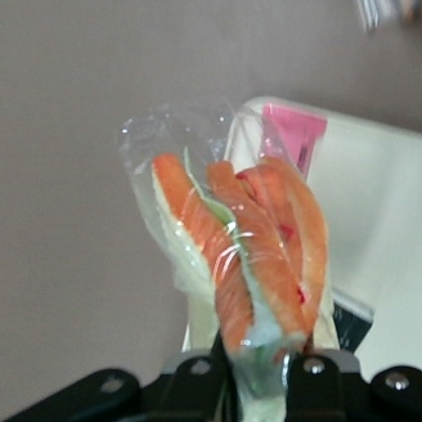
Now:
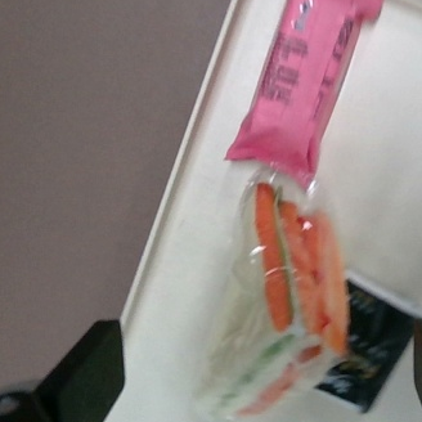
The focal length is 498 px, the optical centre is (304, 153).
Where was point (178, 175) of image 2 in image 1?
hidden
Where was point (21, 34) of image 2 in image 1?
[94, 164]
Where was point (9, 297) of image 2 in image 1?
[109, 328]
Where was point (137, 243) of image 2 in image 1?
hidden
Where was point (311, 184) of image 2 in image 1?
hidden
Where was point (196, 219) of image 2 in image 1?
hidden
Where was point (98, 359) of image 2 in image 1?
on the gripper
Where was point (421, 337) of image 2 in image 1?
on the gripper
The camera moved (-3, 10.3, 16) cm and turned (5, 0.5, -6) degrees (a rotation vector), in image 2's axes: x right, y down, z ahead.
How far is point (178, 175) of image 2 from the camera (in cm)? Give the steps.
In image 1: hidden, so can't triangulate
Depth ≈ 30.6 cm
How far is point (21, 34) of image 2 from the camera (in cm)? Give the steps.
In image 1: (94, 164)
Lens distortion: small
Corrected for the turn = (94, 164) rotated by (-5, -0.5, 6) degrees = (86, 185)
Disparity in y = 185 - 34 = 151 px
Pixels from centre = 185 - 153 = 32 px
Depth = (focal length × move down - pixels from centre × move ahead) / disparity = (498 × 10.3 - 32 × 16) / 151 = (5129.4 - 512) / 151 = 4617.4 / 151 = 30.6 cm
